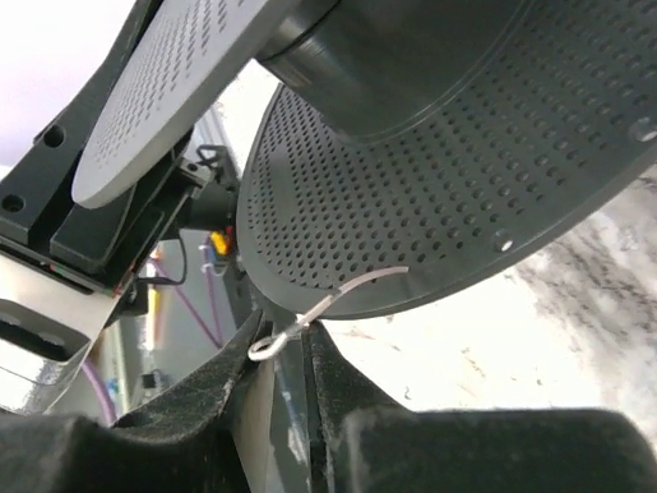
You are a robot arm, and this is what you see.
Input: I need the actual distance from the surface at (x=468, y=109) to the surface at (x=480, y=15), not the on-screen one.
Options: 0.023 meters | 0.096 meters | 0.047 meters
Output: 0.023 meters
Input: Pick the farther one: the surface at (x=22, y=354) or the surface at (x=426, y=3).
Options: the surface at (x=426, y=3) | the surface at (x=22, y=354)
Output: the surface at (x=22, y=354)
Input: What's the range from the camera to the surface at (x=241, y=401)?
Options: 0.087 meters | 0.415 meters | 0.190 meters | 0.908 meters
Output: 0.087 meters
